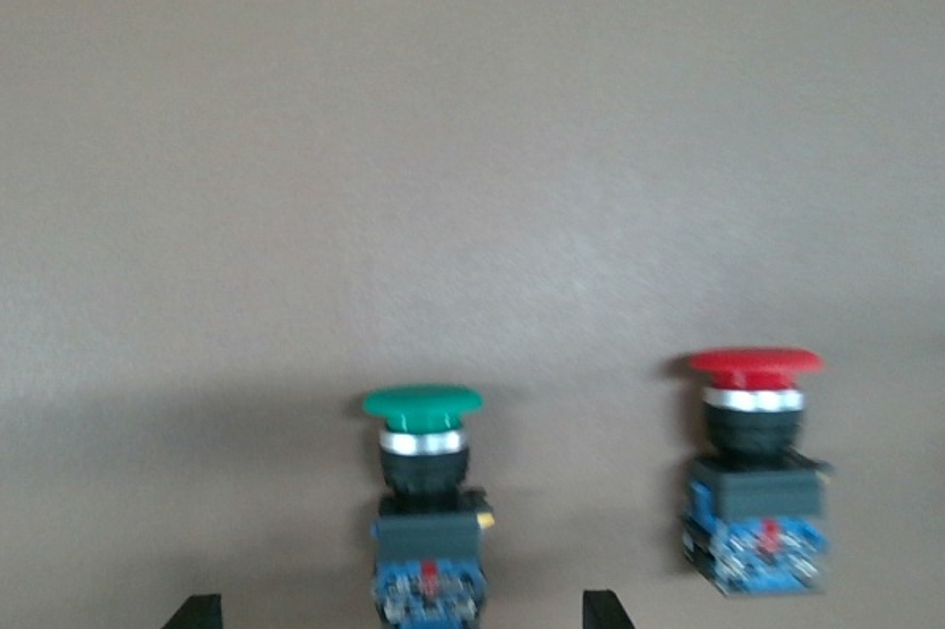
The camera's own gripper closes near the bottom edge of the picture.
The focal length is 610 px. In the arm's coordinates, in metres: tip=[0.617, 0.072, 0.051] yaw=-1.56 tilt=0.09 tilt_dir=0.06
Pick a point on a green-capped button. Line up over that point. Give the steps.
Green-capped button: pixel (427, 408)
Where the gripper would land: (408, 569)
Gap right in the image ≈ 0.008 m
Gap up in the image ≈ 0.050 m
Image right, in the arm's axes = (cos(yaw), sin(yaw)) = (cos(-1.56), sin(-1.56)) = (0.011, -1.000)
Image up, in the arm's axes = (-sin(yaw), cos(yaw)) = (1.000, 0.011)
Move = gap right × image right + gap up × image up = 0.008 × (0.011, -1.000) + 0.050 × (1.000, 0.011) = (0.050, -0.007) m
Target = tip + move = (0.617, 0.072) + (0.050, -0.007) = (0.667, 0.065) m
Distance to move = √(0.050² + (-0.007)²) = 0.050 m
Lined up to begin with (within 0.02 m)? 0.050 ≥ 0.02, so no
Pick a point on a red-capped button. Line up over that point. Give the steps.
Red-capped button: pixel (735, 369)
Where the gripper would land: (408, 569)
Gap right in the image ≈ 0.103 m
Gap up in the image ≈ 0.061 m
Image right, in the arm's axes = (cos(yaw), sin(yaw)) = (cos(-1.56), sin(-1.56)) = (0.011, -1.000)
Image up, in the arm's axes = (-sin(yaw), cos(yaw)) = (1.000, 0.011)
Move = gap right × image right + gap up × image up = 0.103 × (0.011, -1.000) + 0.061 × (1.000, 0.011) = (0.062, -0.102) m
Target = tip + move = (0.617, 0.072) + (0.062, -0.102) = (0.679, -0.030) m
Distance to move = √(0.062² + (-0.102)²) = 0.119 m
Lined up to begin with (within 0.02 m)? 0.119 ≥ 0.02, so no
